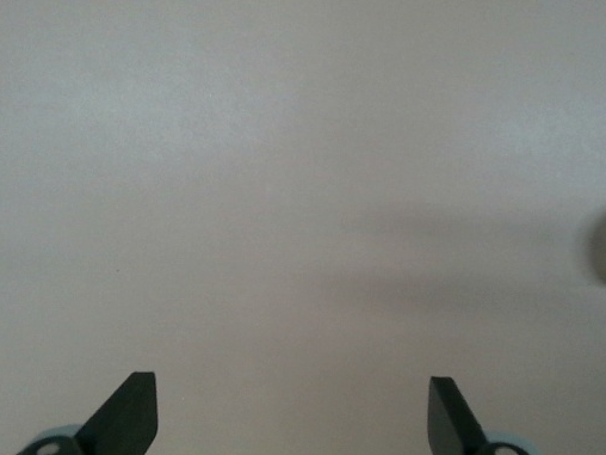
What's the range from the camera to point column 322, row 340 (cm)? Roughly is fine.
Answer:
62 centimeters
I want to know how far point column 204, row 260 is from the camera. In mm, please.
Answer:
609 millimeters
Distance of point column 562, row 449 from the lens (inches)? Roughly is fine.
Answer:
25 inches
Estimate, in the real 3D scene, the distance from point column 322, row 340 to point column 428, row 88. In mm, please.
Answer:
355 millimeters
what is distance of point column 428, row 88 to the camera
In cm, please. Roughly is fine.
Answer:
58 centimeters
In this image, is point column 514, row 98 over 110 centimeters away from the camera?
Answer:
no
